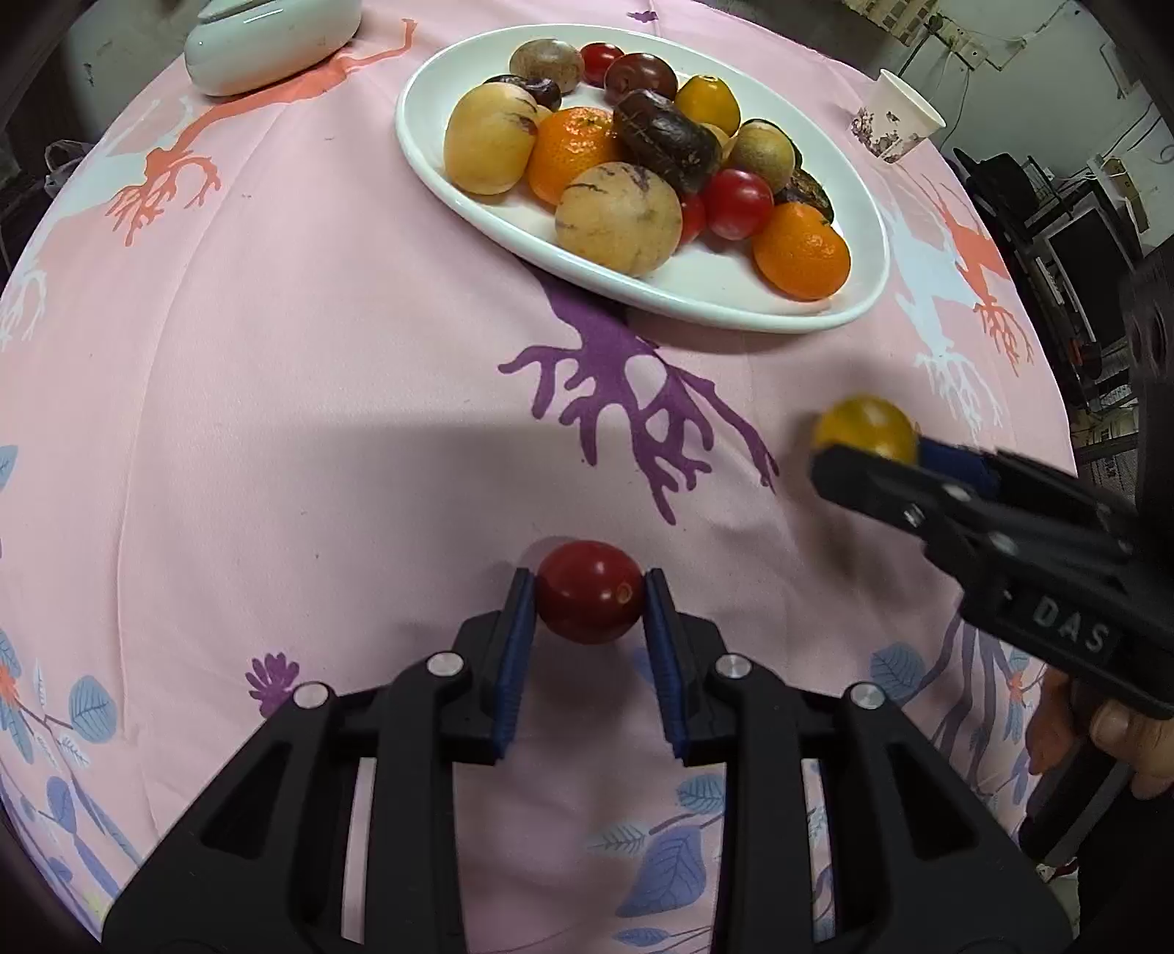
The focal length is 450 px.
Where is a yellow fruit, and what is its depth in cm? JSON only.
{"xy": [706, 100], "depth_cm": 16.9}
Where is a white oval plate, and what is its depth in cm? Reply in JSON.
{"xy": [711, 282], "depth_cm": 16.9}
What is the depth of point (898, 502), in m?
0.101
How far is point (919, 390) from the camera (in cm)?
20.0
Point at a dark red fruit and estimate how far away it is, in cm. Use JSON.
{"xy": [588, 597], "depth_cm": 10.9}
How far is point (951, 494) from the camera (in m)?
0.086
